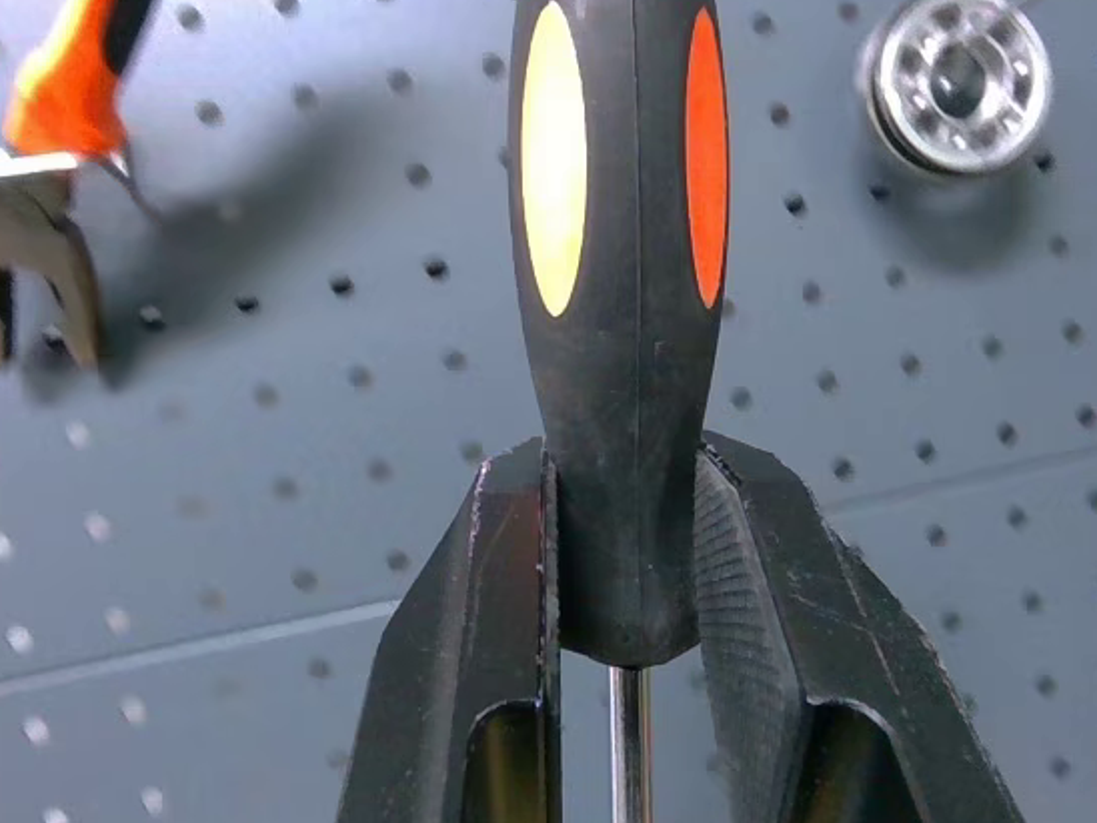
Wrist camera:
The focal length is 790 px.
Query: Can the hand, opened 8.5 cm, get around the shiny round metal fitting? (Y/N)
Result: Y
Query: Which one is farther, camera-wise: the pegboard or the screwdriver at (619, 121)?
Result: The pegboard
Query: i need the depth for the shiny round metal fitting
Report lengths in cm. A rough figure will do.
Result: ~21 cm
